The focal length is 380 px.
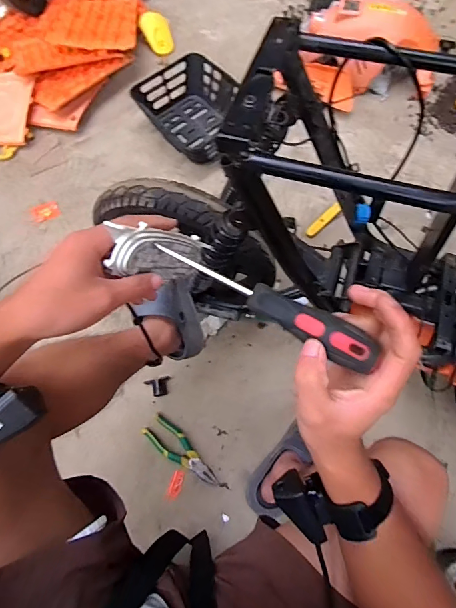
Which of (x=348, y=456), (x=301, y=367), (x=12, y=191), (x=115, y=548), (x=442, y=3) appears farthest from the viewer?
(x=442, y=3)

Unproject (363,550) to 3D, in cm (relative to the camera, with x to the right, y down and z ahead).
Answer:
(13.8, 25.0, 38.7)

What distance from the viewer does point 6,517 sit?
0.35 m

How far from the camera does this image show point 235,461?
2.794ft

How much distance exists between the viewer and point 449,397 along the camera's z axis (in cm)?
87.7

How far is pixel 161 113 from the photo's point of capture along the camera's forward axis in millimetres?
1204

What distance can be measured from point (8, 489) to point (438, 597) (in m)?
0.40

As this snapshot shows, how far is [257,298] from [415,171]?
1072 millimetres

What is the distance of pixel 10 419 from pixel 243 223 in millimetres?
321

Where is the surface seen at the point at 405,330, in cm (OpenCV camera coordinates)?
(11.7, 1.7, 25.1)

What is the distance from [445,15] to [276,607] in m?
1.85

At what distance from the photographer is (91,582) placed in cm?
40.9

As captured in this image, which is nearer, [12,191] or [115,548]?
[115,548]

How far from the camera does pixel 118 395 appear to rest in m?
0.90

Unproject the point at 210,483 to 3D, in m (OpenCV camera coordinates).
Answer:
(-0.038, 0.390, 0.828)

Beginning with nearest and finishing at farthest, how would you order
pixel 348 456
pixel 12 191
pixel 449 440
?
pixel 348 456 → pixel 449 440 → pixel 12 191

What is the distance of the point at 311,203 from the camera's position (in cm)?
111.4

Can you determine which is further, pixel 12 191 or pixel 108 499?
pixel 12 191

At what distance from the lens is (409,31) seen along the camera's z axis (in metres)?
1.11

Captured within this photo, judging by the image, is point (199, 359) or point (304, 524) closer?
point (304, 524)

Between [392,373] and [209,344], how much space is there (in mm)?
697

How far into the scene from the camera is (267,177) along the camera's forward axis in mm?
1089

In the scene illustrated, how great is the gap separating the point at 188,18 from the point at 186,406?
4.558 ft
